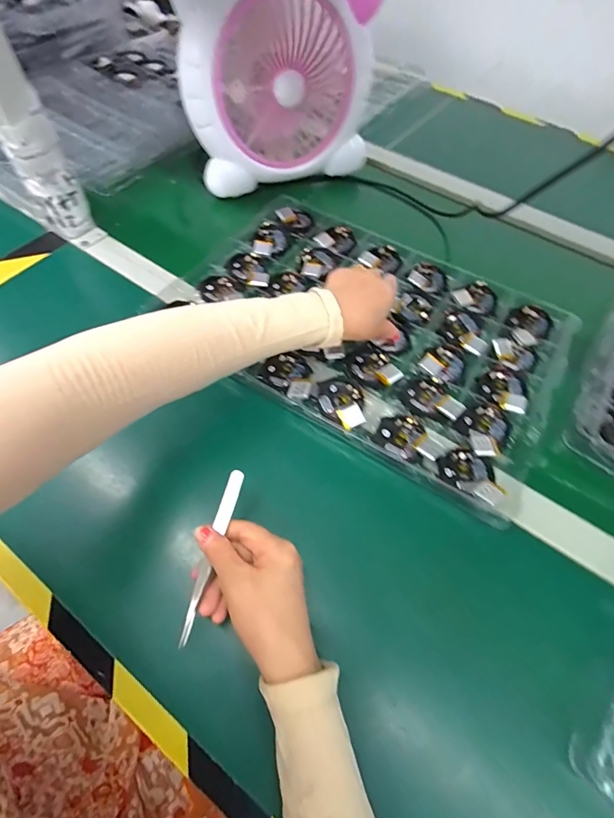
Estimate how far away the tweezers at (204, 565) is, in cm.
30.6
